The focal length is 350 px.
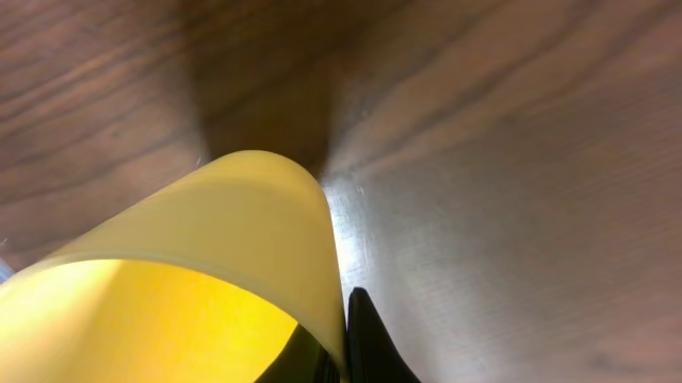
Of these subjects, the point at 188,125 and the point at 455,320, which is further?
the point at 455,320

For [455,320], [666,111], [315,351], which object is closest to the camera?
[315,351]

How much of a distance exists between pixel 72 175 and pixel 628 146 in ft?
0.838

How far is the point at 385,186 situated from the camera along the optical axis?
0.164 m

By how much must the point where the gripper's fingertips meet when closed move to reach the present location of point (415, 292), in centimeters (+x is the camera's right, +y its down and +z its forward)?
(4.4, 2.3, 10.1)

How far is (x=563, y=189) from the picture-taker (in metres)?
0.168

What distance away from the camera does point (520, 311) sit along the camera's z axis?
0.676 ft

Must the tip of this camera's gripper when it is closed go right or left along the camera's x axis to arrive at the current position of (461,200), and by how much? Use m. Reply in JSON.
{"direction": "right", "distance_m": 0.061}

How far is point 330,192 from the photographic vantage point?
0.164m

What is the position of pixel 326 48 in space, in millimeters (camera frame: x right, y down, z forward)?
(-4, -55, 135)

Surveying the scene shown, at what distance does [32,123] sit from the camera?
0.473 feet

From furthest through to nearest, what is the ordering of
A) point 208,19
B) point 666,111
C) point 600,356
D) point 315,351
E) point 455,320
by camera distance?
point 600,356, point 455,320, point 666,111, point 208,19, point 315,351

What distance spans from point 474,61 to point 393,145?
0.047 m

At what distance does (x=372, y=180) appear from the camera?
0.532ft

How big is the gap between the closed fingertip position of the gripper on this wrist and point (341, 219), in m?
0.079

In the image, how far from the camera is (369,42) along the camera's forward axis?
0.440 ft

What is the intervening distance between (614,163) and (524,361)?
0.143 meters

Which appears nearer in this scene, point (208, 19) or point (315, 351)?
point (315, 351)

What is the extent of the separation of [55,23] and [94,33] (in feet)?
0.044

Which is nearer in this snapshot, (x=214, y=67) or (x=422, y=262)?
(x=214, y=67)

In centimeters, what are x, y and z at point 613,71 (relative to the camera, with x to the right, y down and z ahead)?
(11.5, -4.9, 14.3)

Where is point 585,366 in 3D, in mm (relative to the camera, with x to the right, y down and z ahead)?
(169, 121, 233)

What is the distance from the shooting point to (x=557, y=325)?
0.213 meters

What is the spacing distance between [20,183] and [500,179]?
223mm

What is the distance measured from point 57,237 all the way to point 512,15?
23.0cm

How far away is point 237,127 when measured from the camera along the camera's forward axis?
0.486ft

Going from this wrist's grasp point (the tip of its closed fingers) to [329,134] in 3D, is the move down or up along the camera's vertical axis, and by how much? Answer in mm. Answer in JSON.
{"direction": "up", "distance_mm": 59}
